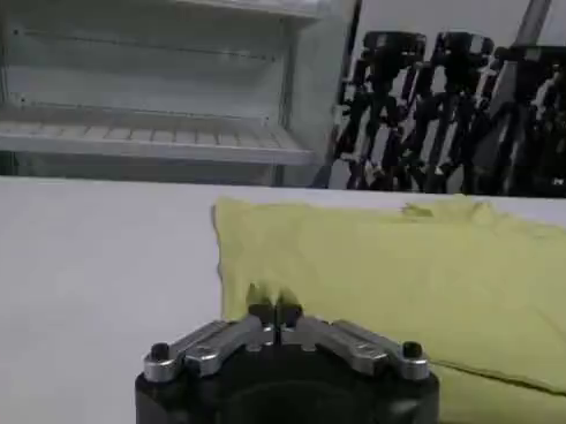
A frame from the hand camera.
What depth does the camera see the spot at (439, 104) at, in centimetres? Roughly 130.2 cm.
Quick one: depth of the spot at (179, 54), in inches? It's 47.1 in away.
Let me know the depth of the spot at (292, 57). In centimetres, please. Approximately 124.6 cm.
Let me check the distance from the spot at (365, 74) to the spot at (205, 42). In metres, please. About 0.520 m, straight-line.
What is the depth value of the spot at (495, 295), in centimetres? Roughly 37.8 cm from the viewpoint.
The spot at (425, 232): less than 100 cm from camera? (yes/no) yes
